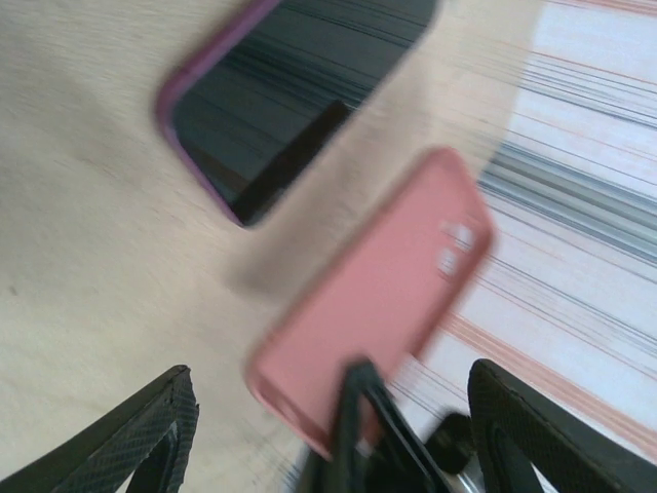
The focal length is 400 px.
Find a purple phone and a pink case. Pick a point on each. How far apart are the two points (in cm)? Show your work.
Purple phone: pixel (257, 103), depth: about 13.1 cm
Pink case: pixel (382, 298), depth: about 18.9 cm
Offset across the image: about 8.7 cm
Depth offset = 18.9 - 13.1 = 5.8 cm
Distance = sqrt(offset across the image^2 + depth offset^2) = sqrt(8.7^2 + 5.8^2) = 10.5 cm
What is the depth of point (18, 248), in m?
0.098
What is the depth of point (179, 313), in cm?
16.2
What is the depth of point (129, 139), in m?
0.108
